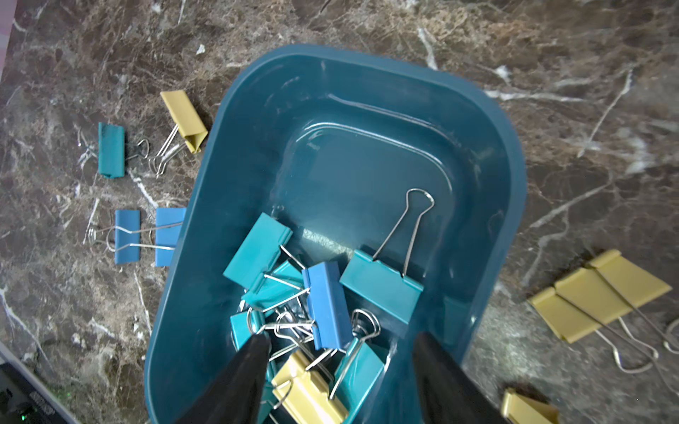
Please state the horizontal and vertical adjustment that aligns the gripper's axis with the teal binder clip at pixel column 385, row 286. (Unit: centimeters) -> Right by 3.1 centimeters; down by 2.4 centimeters.
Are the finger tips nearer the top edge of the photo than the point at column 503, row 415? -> Yes.
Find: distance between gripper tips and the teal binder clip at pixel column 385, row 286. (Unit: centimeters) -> Approximately 7.1 centimeters.
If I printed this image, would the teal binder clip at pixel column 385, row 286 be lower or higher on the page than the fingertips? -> Higher.
